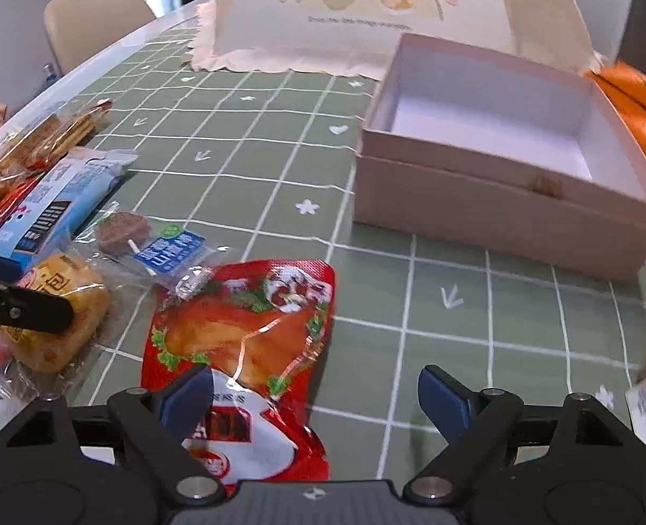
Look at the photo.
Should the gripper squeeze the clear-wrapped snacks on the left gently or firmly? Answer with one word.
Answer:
Gently
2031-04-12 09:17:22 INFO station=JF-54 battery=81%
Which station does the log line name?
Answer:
The log line names station JF-54.
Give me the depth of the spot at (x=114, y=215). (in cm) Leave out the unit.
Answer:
24.3
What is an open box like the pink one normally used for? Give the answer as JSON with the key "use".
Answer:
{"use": "storing or packing items"}
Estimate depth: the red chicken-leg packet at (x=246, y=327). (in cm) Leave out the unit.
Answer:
17.9
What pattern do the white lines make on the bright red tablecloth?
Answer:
A grid, but the tablecloth is grey-green.
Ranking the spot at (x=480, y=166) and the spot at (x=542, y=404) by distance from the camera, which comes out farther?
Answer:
spot at (x=480, y=166)
